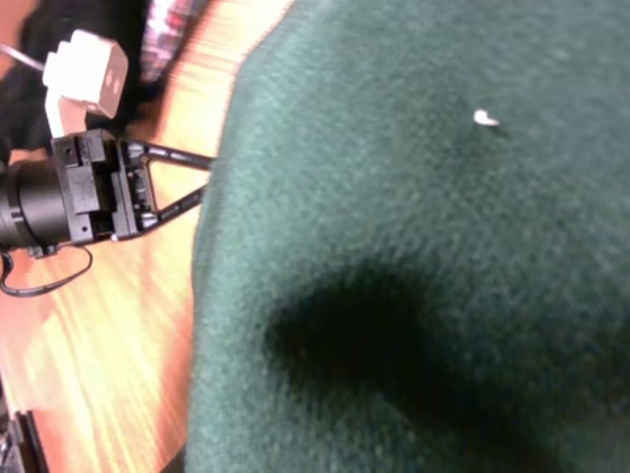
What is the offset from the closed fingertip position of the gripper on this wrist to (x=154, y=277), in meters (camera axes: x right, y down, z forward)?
(-0.152, 0.006, 0.315)

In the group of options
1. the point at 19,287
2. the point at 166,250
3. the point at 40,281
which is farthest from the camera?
the point at 19,287

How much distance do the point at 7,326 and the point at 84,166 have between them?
0.553 metres

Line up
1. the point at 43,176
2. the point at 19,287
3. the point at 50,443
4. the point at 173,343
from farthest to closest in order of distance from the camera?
1. the point at 19,287
2. the point at 50,443
3. the point at 173,343
4. the point at 43,176

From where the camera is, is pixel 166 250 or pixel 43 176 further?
pixel 166 250

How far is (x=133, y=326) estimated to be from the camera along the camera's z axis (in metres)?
0.417

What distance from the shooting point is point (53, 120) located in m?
0.256

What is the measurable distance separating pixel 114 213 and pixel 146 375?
0.643ft

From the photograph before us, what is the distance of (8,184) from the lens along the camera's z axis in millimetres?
239

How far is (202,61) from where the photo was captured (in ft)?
1.407

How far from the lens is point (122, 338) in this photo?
1.393 feet

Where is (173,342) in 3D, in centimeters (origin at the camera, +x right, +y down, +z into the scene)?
(-12.6, 9.4, 37.2)

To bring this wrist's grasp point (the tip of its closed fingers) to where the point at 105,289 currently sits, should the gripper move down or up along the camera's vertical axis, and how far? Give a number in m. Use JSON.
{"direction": "down", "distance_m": 0.025}

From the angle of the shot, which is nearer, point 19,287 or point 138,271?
point 138,271

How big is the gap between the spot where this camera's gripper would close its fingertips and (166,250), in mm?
342

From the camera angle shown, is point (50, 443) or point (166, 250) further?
point (50, 443)

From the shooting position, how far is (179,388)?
0.357m

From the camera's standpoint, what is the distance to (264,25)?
0.379 meters

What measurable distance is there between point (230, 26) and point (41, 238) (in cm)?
27.5

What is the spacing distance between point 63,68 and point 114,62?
3.1 cm

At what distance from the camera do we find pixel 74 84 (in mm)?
251

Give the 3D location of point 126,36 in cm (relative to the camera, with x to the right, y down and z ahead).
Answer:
(-20.3, -21.6, 44.3)

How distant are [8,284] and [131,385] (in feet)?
1.368

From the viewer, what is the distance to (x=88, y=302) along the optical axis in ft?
1.580

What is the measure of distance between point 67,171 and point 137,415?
0.253 meters

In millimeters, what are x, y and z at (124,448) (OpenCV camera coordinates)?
(-180, 200, 388)
